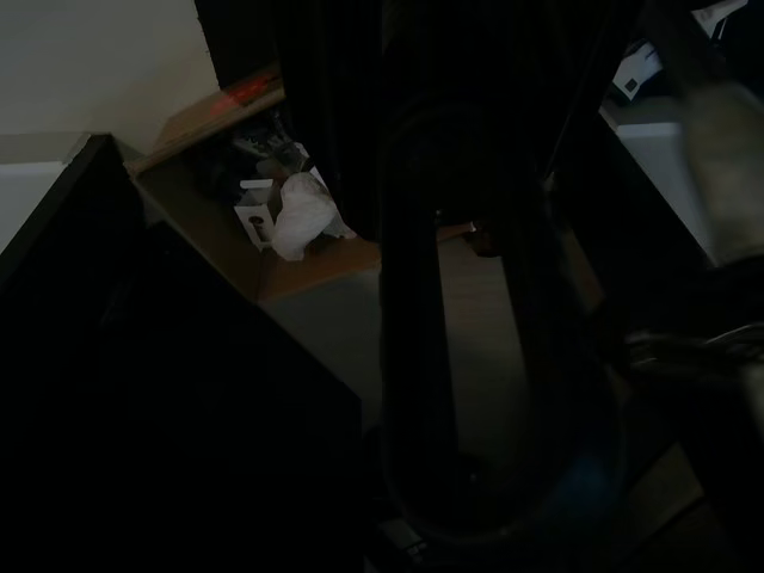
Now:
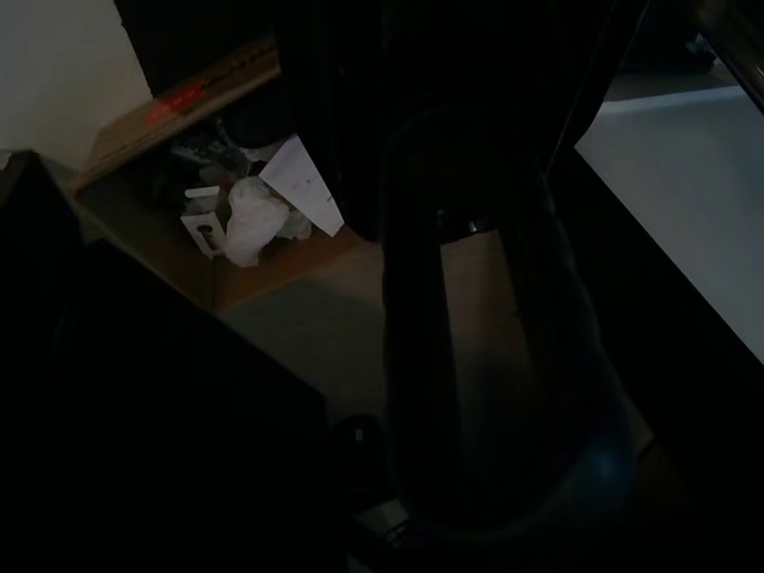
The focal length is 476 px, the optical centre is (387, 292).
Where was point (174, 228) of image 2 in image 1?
[228, 217]
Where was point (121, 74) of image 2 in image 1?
[193, 67]
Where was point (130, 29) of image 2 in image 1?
[205, 24]
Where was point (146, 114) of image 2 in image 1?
[211, 104]
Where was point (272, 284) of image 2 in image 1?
[315, 280]
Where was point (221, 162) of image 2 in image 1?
[277, 157]
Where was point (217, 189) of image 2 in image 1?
[271, 182]
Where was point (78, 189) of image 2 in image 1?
[141, 170]
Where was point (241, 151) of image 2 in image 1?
[296, 146]
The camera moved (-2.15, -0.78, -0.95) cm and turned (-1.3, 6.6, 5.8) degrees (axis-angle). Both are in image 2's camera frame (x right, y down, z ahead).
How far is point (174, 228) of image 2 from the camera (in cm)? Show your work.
Match in image 1: (228, 217)
Lens distortion: small
Without the rotation = (228, 217) rotated by (1.3, -6.6, -5.8) degrees = (156, 222)
Parallax in x = 156 - 174 = -18 px
Pixels from centre = 156 - 387 = -231 px
Depth = (focal length * move right - pixels from centre * move ahead) / parallax = (476 * (-2.15) - (-231) * (-0.95)) / (-18) = (-1023.4 - 219.45) / (-18) = -1242.85 / (-18) = 69.0 cm
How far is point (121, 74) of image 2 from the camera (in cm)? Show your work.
Match in image 1: (193, 67)
Lens distortion: small
Without the rotation = (193, 67) rotated by (1.3, -6.6, -5.8) degrees = (99, 65)
Parallax in x = 99 - 121 = -22 px
Pixels from centre = 99 - 387 = -288 px
Depth = (focal length * move right - pixels from centre * move ahead) / parallax = (476 * (-2.15) - (-288) * (-0.95)) / (-22) = (-1023.4 - 273.6) / (-22) = -1297 / (-22) = 59.0 cm
